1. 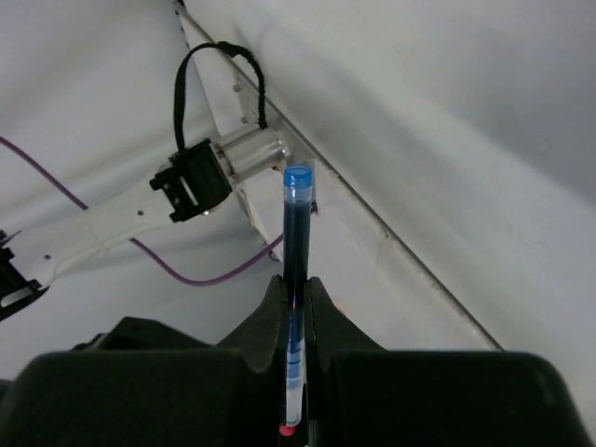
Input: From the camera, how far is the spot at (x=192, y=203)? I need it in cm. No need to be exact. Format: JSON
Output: {"estimate_cm": 45}
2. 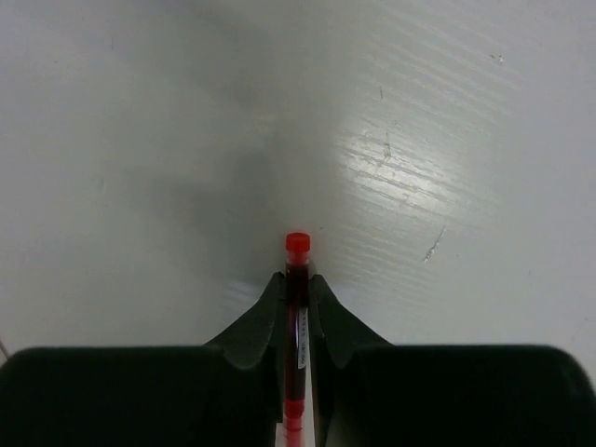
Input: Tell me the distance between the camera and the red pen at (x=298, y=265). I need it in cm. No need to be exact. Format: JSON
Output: {"estimate_cm": 14}
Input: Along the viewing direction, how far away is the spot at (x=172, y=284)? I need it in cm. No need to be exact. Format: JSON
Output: {"estimate_cm": 15}
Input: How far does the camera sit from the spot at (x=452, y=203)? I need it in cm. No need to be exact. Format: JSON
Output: {"estimate_cm": 14}
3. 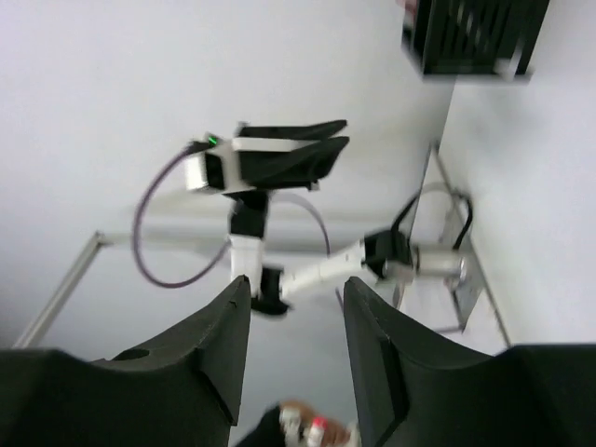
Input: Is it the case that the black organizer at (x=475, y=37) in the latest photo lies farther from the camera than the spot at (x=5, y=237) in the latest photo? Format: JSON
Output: {"estimate": false}
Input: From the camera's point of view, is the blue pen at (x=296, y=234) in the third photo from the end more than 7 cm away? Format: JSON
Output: {"estimate": true}
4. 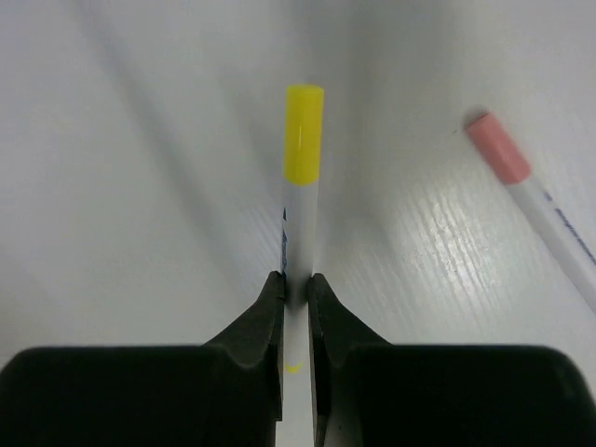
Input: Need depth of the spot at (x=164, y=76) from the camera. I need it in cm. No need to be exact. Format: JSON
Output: {"estimate_cm": 18}
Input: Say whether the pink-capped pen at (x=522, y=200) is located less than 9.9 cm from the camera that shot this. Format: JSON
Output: {"estimate": false}
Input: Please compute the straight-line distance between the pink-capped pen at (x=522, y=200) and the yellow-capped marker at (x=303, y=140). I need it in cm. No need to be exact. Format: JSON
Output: {"estimate_cm": 11}
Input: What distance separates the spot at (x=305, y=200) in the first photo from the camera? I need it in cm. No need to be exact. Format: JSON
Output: {"estimate_cm": 12}
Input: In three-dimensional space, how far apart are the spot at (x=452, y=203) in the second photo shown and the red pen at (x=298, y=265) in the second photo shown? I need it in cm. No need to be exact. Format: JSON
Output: {"estimate_cm": 6}
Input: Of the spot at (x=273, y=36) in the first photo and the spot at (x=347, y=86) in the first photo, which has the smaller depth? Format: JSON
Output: {"estimate": "spot at (x=347, y=86) in the first photo"}
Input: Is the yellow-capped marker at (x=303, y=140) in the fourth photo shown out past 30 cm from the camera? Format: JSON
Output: {"estimate": false}
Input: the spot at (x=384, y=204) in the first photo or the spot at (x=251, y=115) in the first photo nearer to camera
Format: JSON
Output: {"estimate": "spot at (x=384, y=204) in the first photo"}
